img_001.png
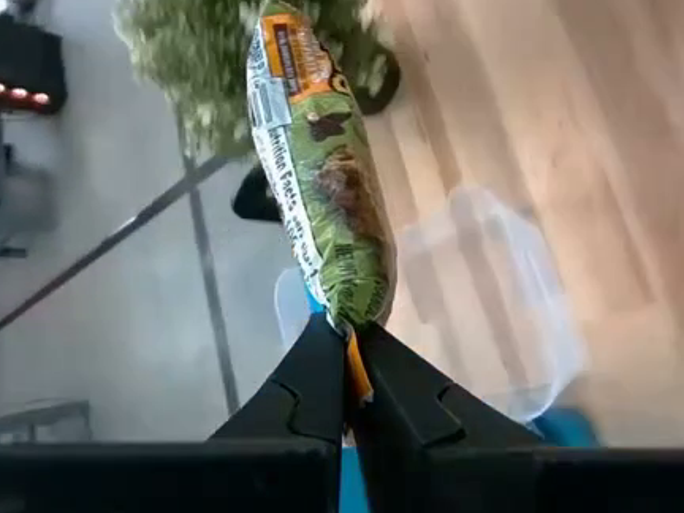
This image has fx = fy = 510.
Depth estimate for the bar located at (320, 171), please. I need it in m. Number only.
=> 0.11
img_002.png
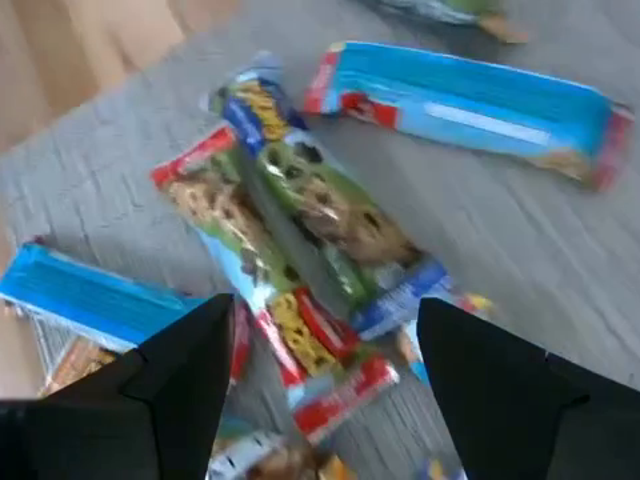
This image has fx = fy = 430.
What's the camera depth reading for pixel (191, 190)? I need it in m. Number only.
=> 0.20
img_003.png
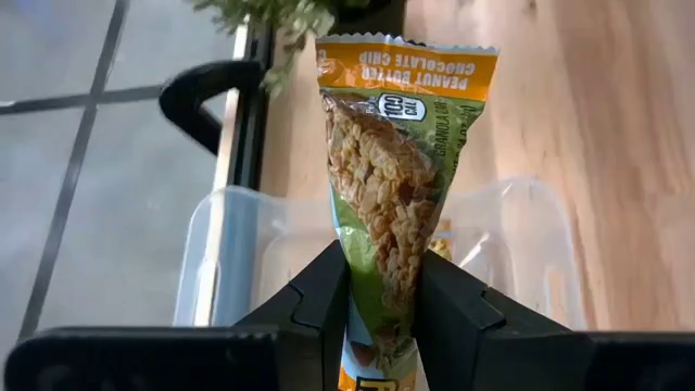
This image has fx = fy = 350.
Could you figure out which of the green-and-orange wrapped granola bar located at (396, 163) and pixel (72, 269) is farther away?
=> pixel (72, 269)
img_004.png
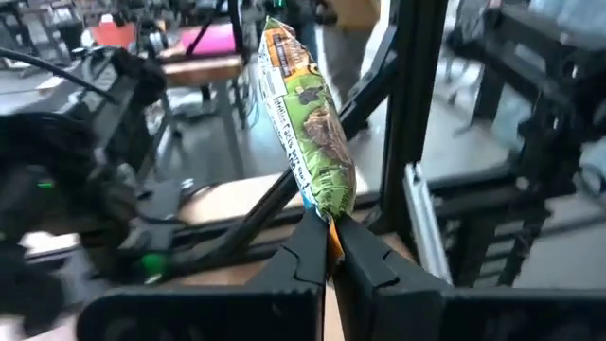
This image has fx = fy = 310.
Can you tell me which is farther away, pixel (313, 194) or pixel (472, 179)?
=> pixel (472, 179)
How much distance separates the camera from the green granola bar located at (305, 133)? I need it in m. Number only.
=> 0.11
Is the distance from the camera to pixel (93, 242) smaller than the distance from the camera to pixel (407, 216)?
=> yes
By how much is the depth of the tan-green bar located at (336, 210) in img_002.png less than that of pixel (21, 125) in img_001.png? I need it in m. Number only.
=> 3.25
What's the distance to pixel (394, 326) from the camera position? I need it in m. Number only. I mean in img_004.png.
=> 0.05
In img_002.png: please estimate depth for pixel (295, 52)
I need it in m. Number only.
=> 0.22
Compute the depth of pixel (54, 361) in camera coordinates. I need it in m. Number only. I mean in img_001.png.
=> 2.98
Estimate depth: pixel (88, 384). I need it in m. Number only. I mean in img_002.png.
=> 0.06
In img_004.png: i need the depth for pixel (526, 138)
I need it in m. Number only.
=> 0.42
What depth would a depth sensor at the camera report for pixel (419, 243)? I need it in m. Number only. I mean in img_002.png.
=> 0.19
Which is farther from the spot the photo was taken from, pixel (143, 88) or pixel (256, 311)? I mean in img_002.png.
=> pixel (143, 88)
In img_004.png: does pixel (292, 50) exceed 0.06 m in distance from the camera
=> yes
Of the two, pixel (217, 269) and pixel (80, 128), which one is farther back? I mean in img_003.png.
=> pixel (80, 128)
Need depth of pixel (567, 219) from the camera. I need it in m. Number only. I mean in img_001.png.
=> 0.36
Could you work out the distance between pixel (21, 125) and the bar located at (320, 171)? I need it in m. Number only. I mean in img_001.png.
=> 4.11
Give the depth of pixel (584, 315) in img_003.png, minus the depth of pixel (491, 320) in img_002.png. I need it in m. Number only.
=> 0.05
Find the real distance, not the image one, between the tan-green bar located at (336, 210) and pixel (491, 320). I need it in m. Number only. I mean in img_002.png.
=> 0.08
